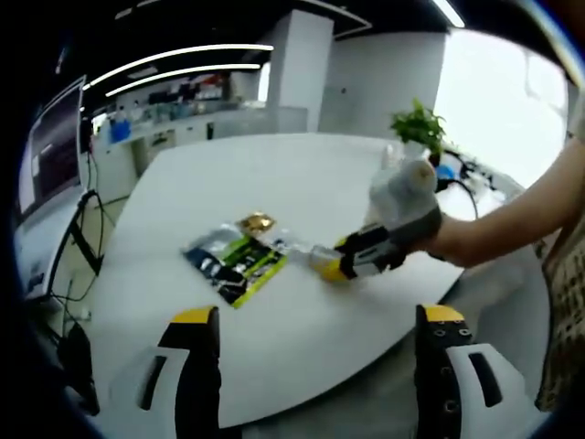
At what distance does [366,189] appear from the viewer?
1.829 ft

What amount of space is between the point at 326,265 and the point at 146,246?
0.339 metres

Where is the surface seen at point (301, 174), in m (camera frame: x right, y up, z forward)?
(-0.030, 0.160, 0.593)

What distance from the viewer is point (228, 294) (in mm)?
235

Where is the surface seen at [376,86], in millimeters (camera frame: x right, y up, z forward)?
(964, 2052, 2209)

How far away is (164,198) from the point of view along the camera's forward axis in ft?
1.346

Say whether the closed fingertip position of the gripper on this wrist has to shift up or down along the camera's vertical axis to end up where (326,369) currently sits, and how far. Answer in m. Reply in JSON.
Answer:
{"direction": "down", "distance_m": 0.111}

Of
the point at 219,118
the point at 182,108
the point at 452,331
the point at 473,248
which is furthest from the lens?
the point at 182,108

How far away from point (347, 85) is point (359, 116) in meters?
0.639

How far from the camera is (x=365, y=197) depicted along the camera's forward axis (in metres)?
0.518

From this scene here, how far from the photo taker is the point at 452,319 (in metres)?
0.074

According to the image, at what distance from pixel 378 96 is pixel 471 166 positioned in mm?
1885

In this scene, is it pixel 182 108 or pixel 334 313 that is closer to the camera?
pixel 334 313

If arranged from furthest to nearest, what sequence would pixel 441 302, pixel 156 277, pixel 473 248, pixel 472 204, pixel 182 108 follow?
pixel 182 108 > pixel 472 204 > pixel 441 302 > pixel 156 277 > pixel 473 248

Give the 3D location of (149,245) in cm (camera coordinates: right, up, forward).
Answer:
(-31.0, -3.9, 27.5)

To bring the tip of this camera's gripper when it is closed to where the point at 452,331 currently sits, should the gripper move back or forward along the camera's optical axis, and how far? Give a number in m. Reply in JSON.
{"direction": "back", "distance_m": 0.059}

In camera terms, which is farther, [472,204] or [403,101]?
[403,101]

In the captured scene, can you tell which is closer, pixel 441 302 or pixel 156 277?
pixel 156 277

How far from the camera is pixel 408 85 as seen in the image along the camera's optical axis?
5.983ft

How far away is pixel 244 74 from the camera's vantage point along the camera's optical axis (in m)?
3.334

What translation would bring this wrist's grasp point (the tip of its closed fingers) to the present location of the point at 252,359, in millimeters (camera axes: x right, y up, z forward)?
(-63, -100, 48)

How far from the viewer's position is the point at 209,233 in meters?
0.326

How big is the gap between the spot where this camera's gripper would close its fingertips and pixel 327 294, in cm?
14.5

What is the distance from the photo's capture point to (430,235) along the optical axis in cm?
17.5

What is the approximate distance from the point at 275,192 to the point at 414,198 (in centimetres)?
37.3

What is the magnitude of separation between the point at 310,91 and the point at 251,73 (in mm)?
2391

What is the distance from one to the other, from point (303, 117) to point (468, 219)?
188.5 cm
